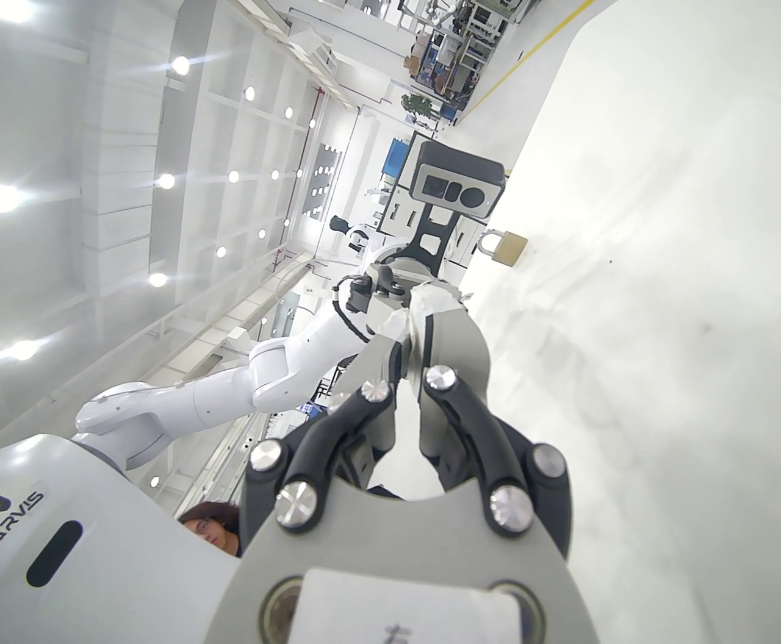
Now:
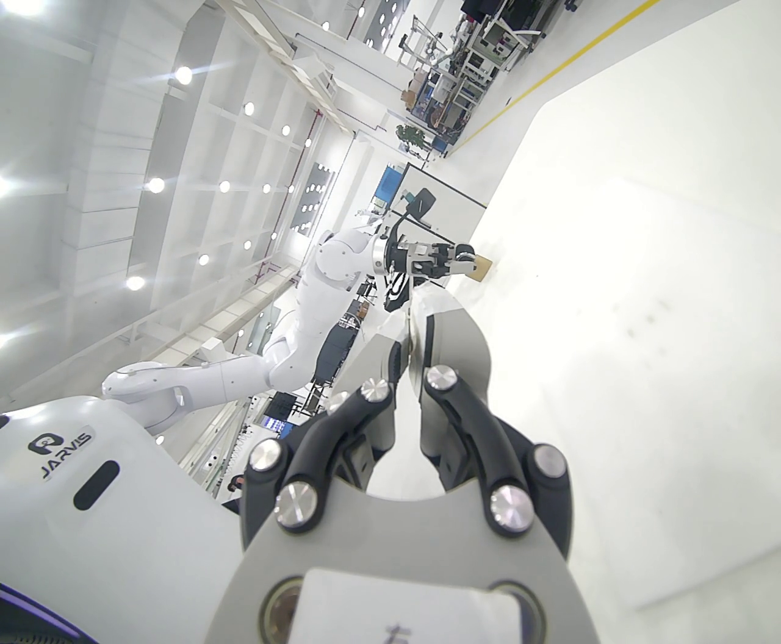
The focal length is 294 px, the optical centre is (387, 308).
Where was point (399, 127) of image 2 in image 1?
[404, 97]
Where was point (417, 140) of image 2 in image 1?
[423, 109]
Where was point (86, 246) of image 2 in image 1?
[103, 250]
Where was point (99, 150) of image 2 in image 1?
[103, 152]
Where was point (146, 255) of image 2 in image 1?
[165, 252]
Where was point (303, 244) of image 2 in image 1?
[316, 229]
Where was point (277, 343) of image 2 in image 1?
[271, 351]
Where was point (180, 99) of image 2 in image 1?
[180, 91]
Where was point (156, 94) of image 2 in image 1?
[156, 88]
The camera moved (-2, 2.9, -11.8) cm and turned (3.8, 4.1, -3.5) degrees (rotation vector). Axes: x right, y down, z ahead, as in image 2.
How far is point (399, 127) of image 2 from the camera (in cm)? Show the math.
In image 1: (404, 97)
Lens distortion: small
With the camera's turn undone = (404, 97) rotated by (-3.8, -4.1, 3.5) degrees = (394, 127)
Disparity in x = 394 − 399 = -5 px, too small to triangulate
Estimated depth ≈ 587.1 cm
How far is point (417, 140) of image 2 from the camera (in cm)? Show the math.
In image 1: (423, 109)
Lens distortion: small
With the camera's turn undone = (423, 109) rotated by (-3.8, -4.1, 3.5) degrees = (412, 139)
Disparity in x = 412 − 417 = -5 px, too small to triangulate
Estimated depth ≈ 592.6 cm
